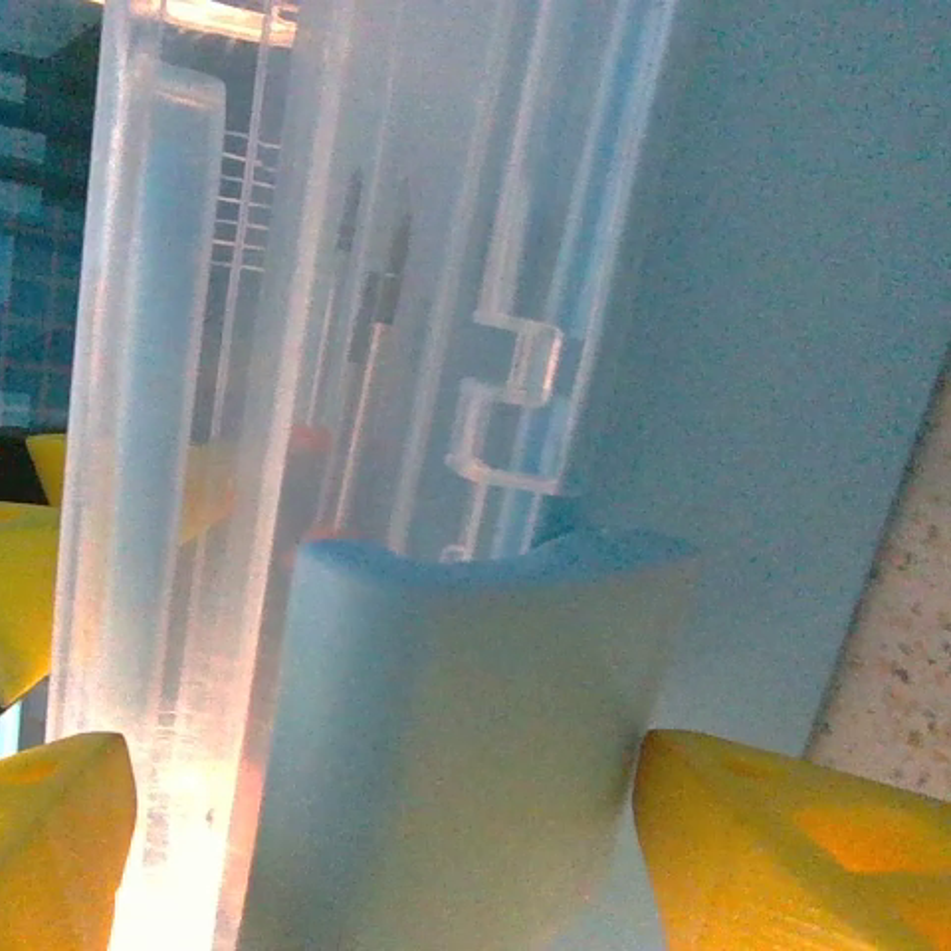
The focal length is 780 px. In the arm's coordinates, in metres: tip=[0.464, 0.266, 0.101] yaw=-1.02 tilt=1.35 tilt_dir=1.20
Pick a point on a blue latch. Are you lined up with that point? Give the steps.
Blue latch: at (446, 753)
Going straight down, the gripper lands at: (912, 780)
Gap right in the picture ≈ 0.023 m, after correcting for the viewing angle (in raw pixels, the point is left of the landing spot)
Gap up in the picture ≈ 0.000 m
Picture right, in the arm's axes = (cos(yaw), sin(yaw)) = (cos(-1.02), sin(-1.02)) = (0.523, -0.852)
Picture up, in the arm's axes = (-sin(yaw), cos(yaw)) = (0.852, 0.523)
Move = gap right × picture right + gap up × picture up = 0.023 × (0.523, -0.852) + 0.000 × (0.852, 0.523) = (0.012, -0.020) m
Goal = tip + move = (0.464, 0.266) + (0.012, -0.020) = (0.476, 0.246) m
Length of the move = √(0.012² + (-0.020)²) = 0.023 m
Lined up (within 0.02 m)? 0.023 ≥ 0.02, so no
